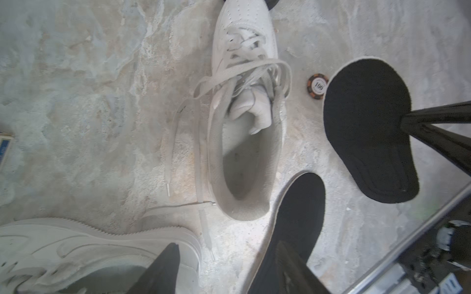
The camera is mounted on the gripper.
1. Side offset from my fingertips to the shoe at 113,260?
Left by 0.108 metres
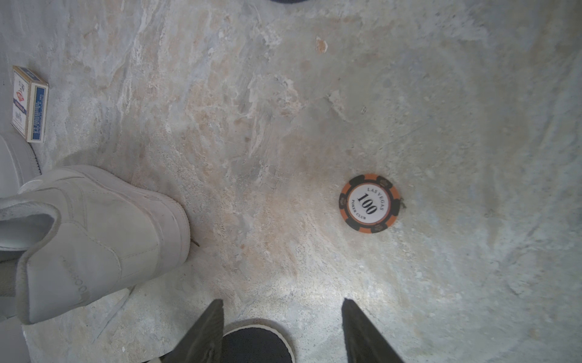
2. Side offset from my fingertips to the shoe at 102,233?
Left by 0.143 metres
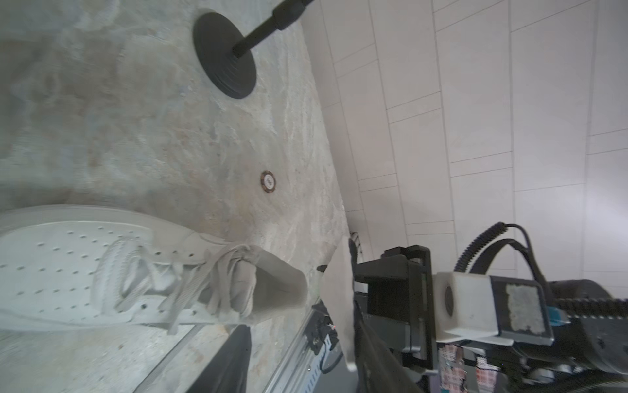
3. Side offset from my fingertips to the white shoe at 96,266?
Left by 0.147 metres
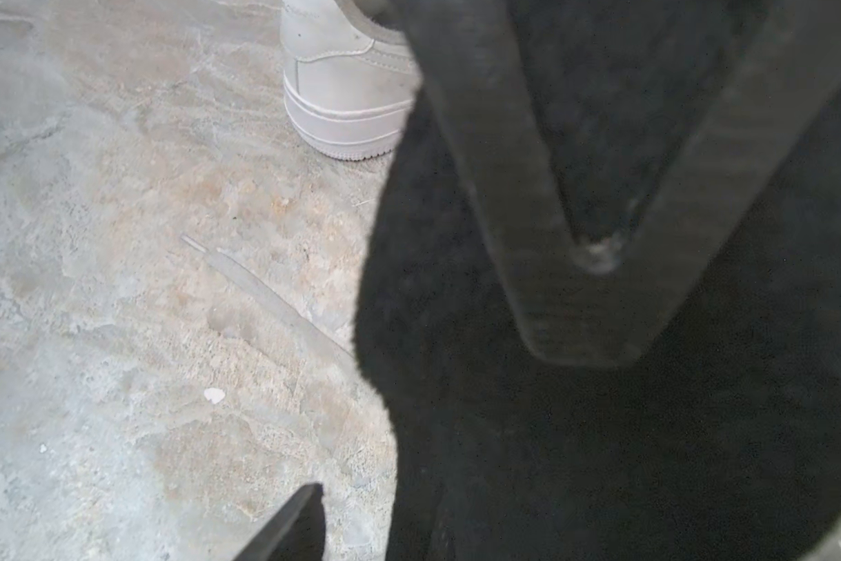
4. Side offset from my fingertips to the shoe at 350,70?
Left by 0.083 metres
